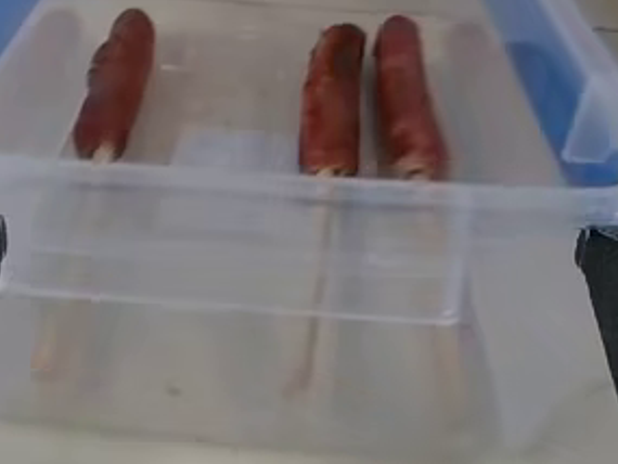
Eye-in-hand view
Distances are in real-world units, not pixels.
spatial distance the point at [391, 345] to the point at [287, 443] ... 1.3 in
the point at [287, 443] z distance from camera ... 6.9 in
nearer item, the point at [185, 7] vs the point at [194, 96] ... the point at [194, 96]
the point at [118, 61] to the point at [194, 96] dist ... 1.5 in
